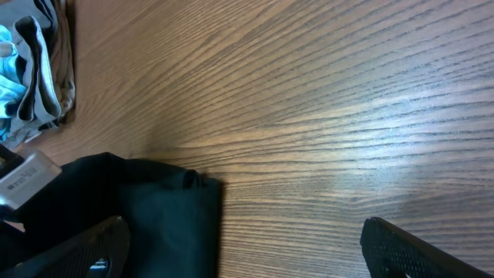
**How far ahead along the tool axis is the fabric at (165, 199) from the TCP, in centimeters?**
13.7 cm.

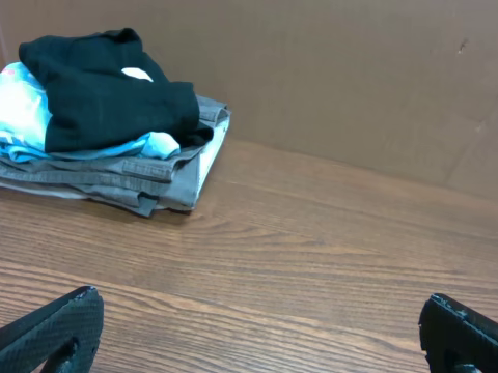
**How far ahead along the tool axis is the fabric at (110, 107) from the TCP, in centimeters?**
25.5 cm.

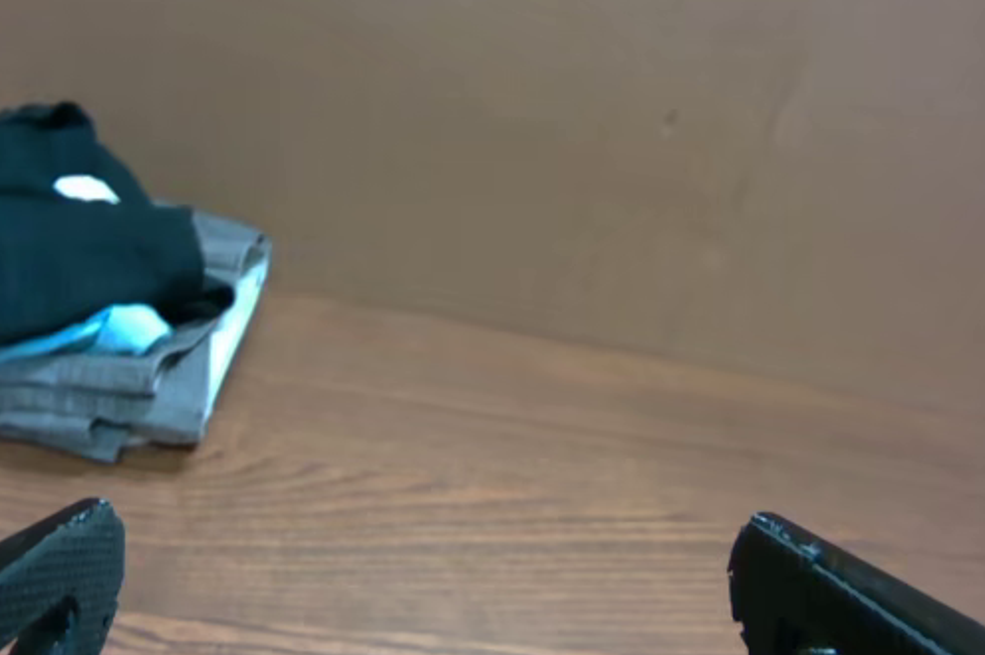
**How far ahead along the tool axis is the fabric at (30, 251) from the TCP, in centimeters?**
24.4 cm.

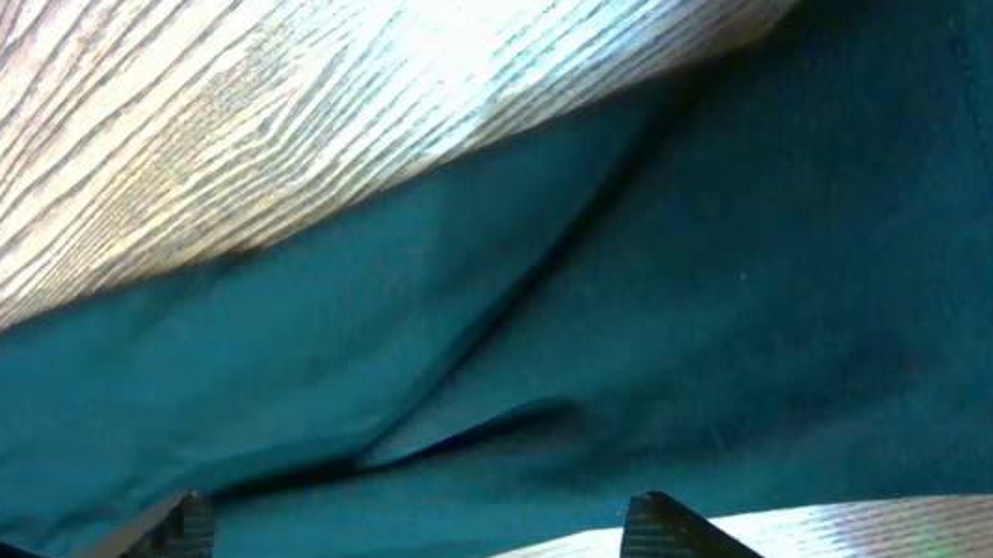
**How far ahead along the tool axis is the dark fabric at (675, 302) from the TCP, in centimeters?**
7.8 cm.

